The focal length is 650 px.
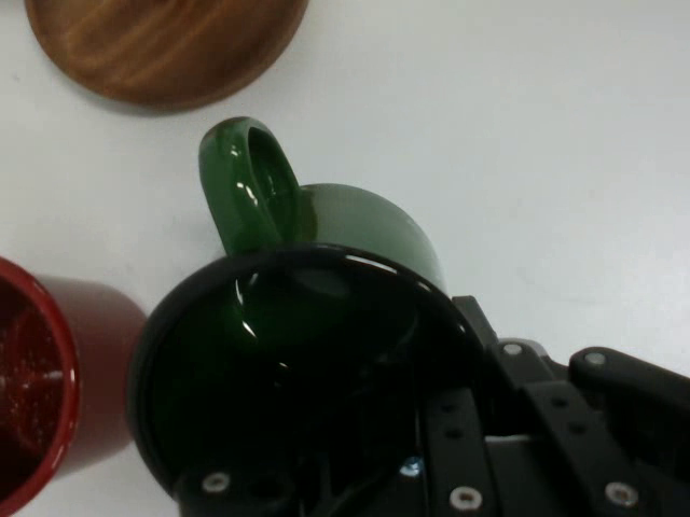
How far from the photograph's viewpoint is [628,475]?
0.320 ft

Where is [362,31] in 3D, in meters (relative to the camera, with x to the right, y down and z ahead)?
(0.008, -0.109, 0.315)

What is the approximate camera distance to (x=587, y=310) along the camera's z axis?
0.943 feet

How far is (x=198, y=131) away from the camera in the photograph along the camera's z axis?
1.037 feet

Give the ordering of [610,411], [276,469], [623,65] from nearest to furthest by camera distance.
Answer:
[276,469]
[610,411]
[623,65]

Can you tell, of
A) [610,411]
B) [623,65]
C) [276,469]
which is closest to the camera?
[276,469]

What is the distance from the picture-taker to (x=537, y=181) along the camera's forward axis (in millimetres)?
296

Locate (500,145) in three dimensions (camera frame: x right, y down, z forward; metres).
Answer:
(0.071, -0.052, 0.301)

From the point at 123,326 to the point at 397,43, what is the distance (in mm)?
181

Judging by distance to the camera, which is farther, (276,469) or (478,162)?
(478,162)

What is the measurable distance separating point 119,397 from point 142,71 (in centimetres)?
15.6

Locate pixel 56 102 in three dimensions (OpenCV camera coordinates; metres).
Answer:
(-0.144, -0.077, 0.327)

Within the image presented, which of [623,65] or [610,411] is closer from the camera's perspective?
[610,411]

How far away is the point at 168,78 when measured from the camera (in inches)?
12.31

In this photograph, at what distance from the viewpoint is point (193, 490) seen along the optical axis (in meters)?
0.109

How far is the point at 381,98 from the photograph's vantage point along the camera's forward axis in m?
0.310

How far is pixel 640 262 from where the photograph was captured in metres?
0.288

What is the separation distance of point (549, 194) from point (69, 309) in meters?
0.205

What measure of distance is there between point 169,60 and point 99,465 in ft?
0.634

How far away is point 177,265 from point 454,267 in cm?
13.0

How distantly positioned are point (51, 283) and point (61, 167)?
101mm

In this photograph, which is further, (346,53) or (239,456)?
(346,53)

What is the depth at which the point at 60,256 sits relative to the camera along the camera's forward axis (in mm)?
317
